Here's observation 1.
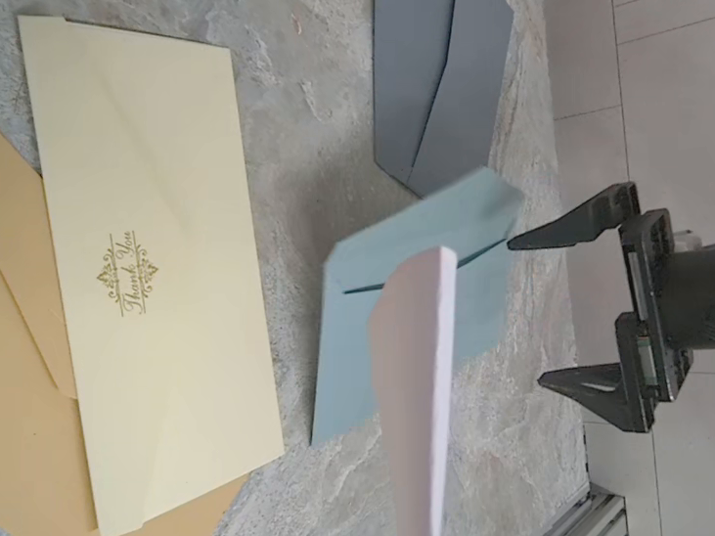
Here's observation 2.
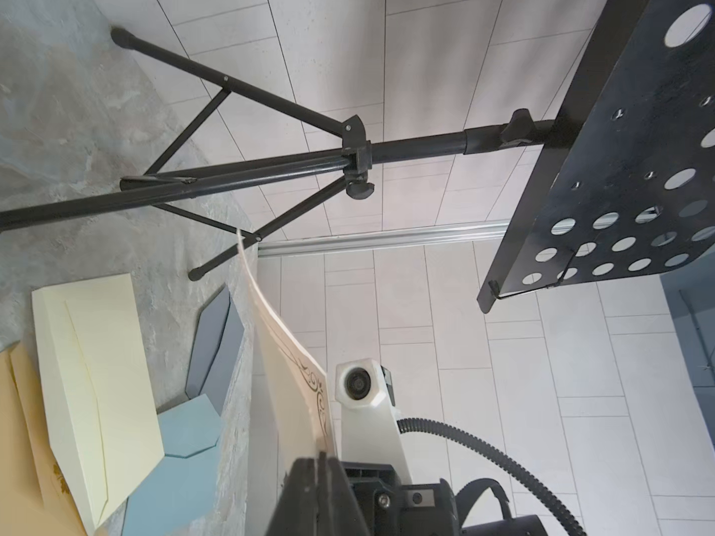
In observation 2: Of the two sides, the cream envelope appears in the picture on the left.
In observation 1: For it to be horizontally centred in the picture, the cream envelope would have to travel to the right.
